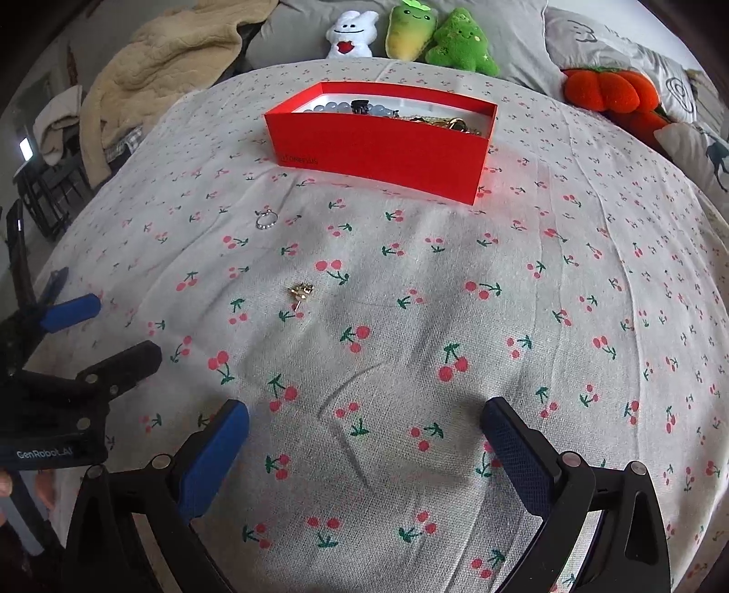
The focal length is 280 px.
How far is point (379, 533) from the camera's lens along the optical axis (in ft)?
0.244

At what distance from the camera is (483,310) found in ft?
0.419

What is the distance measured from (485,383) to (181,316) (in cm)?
15.9

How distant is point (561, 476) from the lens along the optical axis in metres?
0.055

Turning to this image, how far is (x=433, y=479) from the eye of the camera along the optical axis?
0.276 feet

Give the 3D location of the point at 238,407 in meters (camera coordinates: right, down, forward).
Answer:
(-0.048, 0.032, 0.095)

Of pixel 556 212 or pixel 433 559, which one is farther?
pixel 556 212

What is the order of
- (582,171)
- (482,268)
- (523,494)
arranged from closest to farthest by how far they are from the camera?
1. (523,494)
2. (482,268)
3. (582,171)

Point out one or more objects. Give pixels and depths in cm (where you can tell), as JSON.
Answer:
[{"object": "silver ring", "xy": [265, 220]}, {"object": "orange plush", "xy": [611, 91]}, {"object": "small gold earring", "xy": [300, 292], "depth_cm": 14.1}, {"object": "red open box", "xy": [377, 146], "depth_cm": 17.2}]

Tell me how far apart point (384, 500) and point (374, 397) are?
0.130 feet

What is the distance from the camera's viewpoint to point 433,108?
0.628ft

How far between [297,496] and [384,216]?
0.157 m

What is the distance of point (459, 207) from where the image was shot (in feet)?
0.573

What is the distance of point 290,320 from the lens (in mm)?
132

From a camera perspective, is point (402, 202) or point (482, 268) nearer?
point (482, 268)

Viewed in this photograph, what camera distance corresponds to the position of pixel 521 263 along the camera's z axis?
0.468ft

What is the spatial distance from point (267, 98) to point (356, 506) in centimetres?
52.8

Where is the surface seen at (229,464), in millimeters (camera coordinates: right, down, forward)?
(-47, 50, 81)
